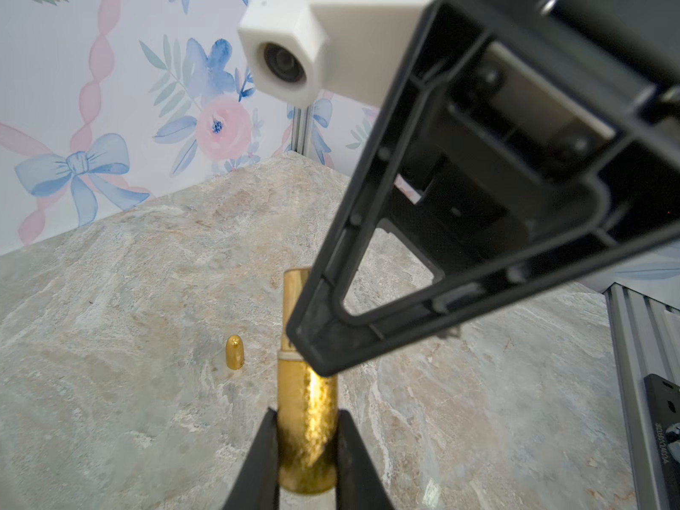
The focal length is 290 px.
Q: Note to self: check how much farther the spot at (75, 30) is from the camera than the spot at (428, 80). (Unit: mm) Digits only.
A: 252
Q: Could you estimate how far the spot at (481, 379) is from the camera? (Unit: mm) Digits only.
A: 359
Q: what depth is the spot at (65, 27) at
(Unit: mm) Digits only.
A: 315
Q: the depth at the spot at (597, 427)? (Unit: mm) Digits only.
A: 347
Q: What's the depth of the spot at (156, 425) in this frame? (Unit: mm) Digits only.
A: 239
Q: What distance is the spot at (337, 19) from the camera at? (Unit: mm) Digits only.
A: 99
Q: The spot at (337, 19) is how far from the spot at (75, 30)? (Unit: mm) Digits only.
A: 440
